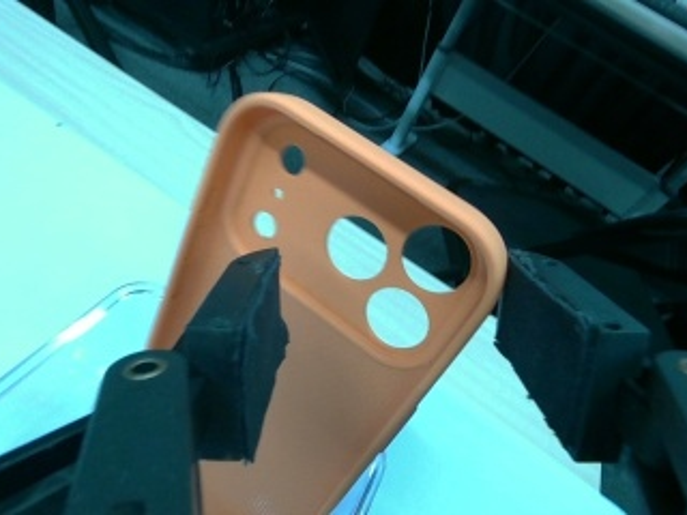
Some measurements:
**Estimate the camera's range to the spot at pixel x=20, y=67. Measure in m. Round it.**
0.34m, roughly.

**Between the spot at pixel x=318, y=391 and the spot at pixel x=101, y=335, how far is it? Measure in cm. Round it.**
Roughly 13cm in a straight line.

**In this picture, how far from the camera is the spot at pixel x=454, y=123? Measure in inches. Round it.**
71in.

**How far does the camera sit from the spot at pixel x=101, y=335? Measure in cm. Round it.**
Depth: 21cm.

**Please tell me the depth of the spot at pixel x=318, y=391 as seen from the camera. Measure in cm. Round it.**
It's about 13cm away.

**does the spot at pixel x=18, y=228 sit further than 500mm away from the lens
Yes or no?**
No.

